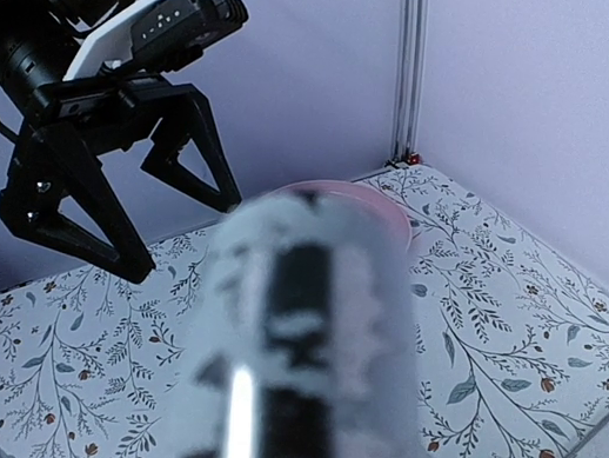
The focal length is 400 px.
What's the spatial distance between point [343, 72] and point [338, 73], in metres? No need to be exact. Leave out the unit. 0.01
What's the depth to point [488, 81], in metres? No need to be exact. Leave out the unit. 0.50
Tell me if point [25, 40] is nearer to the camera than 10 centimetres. No.
